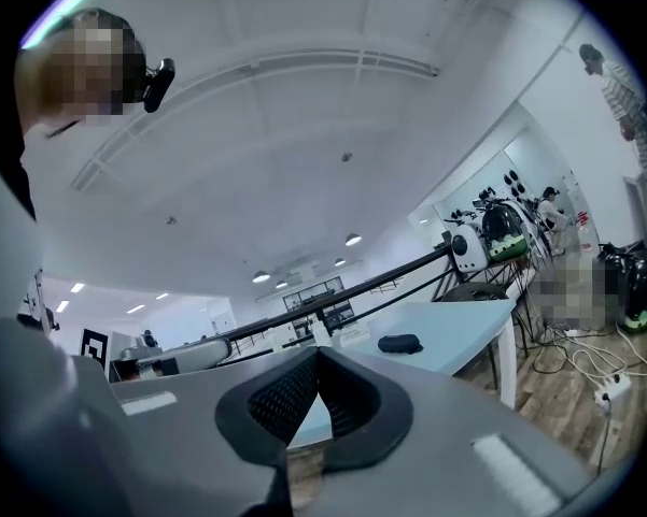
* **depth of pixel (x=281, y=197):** 372 centimetres
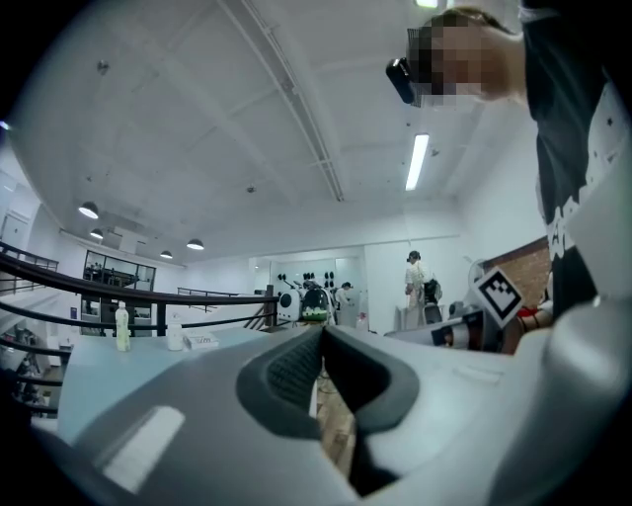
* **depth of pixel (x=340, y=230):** 379 centimetres
